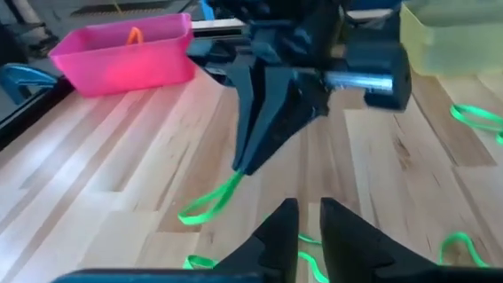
Given the pink basket located at <109, 66>, is the yellow basket located at <466, 36> left or right of it in the image?
=> Right.
Moving forward 10 cm, would the gripper's fingertips stop short of the yellow basket located at <466, 36>? Return a boolean.
=> True
Would the fingertips end up beyond the pink basket located at <109, 66> if the gripper moved forward exactly 43 cm? Return a boolean.
=> True
